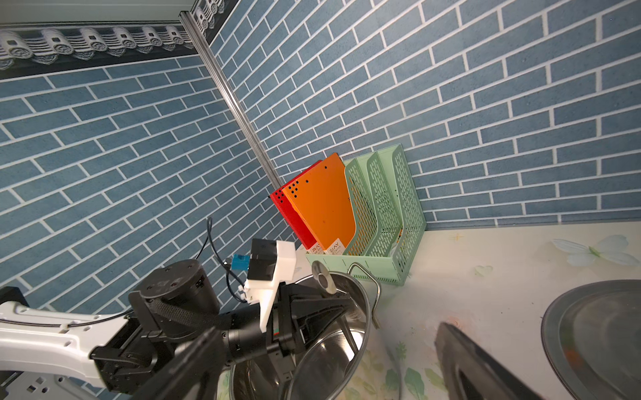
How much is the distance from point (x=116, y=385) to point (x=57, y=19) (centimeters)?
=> Looks like 87.2 cm.
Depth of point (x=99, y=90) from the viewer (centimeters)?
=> I'd estimate 65.1 cm.
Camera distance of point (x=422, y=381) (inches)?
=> Close to 15.6 in.
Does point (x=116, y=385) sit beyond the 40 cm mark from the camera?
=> No
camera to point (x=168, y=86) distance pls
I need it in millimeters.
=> Its depth is about 781 mm.
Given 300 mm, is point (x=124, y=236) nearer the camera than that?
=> No
